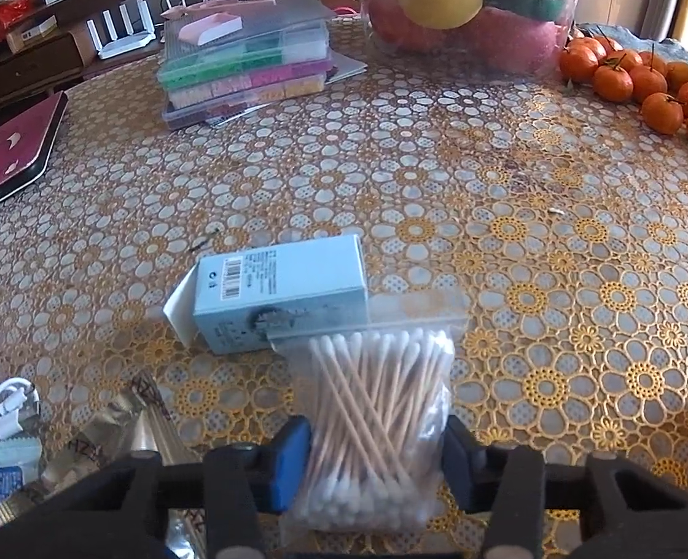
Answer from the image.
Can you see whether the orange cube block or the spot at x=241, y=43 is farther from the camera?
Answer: not visible
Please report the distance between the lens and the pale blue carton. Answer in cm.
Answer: 17.6
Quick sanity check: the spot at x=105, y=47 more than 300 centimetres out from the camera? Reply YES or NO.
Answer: NO
